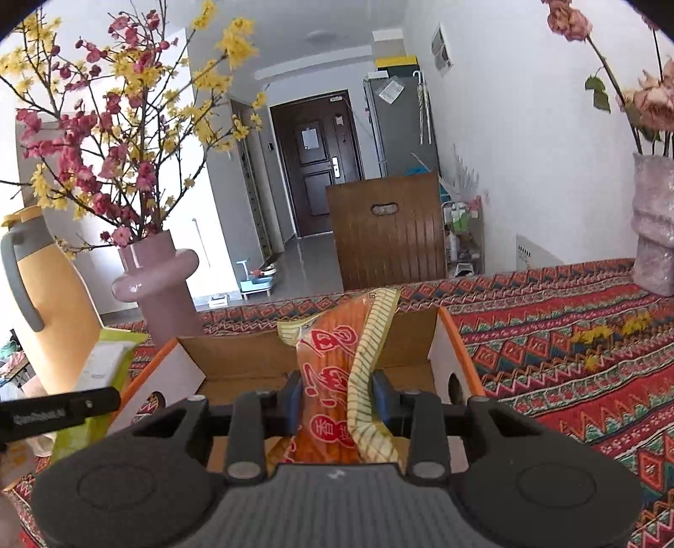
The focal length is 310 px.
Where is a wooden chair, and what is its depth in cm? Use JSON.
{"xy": [388, 232], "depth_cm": 104.4}
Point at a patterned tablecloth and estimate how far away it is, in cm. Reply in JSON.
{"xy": [568, 358], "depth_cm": 28.4}
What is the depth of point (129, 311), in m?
3.097
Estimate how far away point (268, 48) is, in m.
2.824
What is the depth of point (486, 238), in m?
1.732
